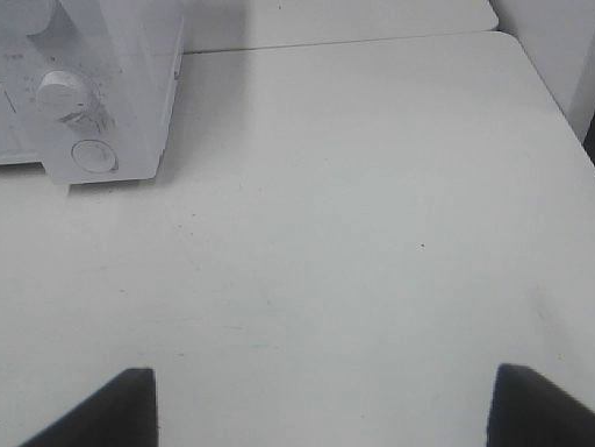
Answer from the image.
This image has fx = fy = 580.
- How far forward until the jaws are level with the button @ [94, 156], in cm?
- 40.3 cm
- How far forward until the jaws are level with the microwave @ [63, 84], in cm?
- 35.4 cm
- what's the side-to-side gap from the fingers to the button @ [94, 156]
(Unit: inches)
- 7.4 in left
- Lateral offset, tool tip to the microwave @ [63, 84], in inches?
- 7.3 in left
